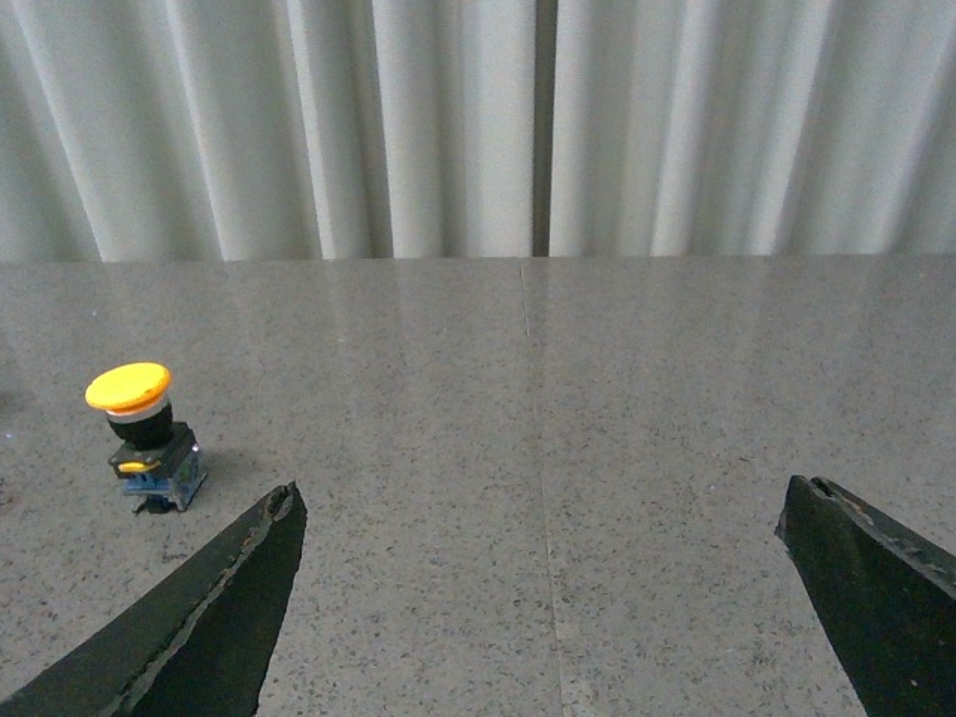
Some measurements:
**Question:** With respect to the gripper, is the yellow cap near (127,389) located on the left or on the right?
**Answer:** Left

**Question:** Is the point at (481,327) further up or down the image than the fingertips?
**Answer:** Up

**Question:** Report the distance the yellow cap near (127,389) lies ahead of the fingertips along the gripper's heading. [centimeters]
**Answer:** 17.0 centimeters

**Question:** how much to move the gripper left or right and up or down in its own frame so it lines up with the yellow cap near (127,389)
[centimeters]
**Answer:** Left by 18.1 centimeters and down by 8.6 centimeters

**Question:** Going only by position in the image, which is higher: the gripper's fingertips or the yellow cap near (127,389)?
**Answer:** The yellow cap near (127,389)

